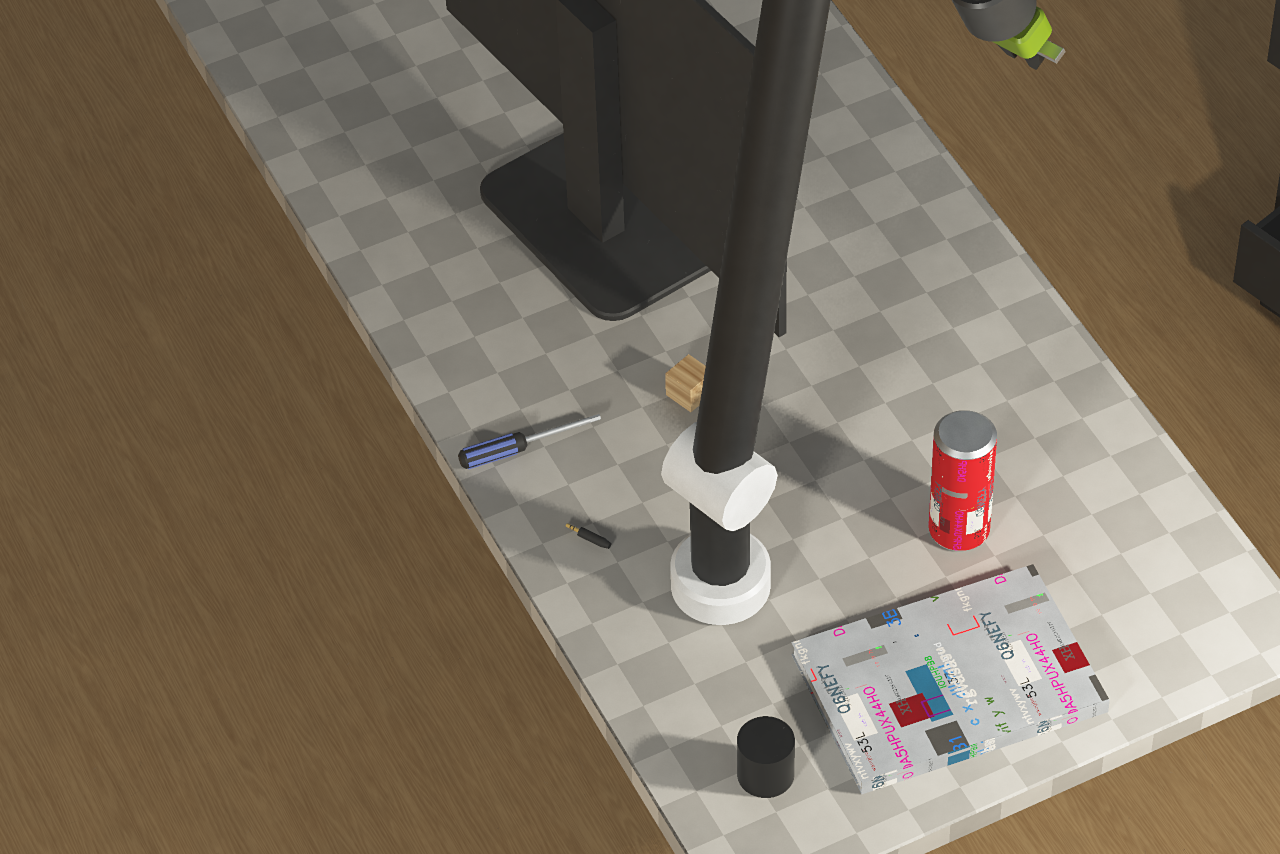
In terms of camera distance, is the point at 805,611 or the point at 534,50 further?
the point at 534,50

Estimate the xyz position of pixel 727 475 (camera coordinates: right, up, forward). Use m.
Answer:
(0.071, -0.039, 3.101)

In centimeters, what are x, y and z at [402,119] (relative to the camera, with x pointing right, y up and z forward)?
(-22.6, 29.2, 362.1)

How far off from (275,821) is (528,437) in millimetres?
930

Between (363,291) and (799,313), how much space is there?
1.310ft

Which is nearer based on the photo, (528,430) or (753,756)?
(753,756)

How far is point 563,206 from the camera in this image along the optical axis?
353.1cm

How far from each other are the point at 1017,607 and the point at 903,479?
0.179 metres

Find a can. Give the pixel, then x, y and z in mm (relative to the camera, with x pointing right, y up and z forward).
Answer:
(962, 480), at (271, -45, 3196)

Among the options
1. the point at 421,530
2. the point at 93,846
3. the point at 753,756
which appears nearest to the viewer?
the point at 753,756

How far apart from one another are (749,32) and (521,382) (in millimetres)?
487

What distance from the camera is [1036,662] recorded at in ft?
10.427

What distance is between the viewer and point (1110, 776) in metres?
4.140

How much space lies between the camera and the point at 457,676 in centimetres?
424.6

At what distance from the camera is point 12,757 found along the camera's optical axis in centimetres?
419.1

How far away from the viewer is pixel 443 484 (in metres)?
4.421

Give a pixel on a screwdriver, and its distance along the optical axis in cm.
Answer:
(509, 444), 334.3 cm

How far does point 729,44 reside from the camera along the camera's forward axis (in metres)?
3.141

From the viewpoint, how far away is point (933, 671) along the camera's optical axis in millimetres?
3175
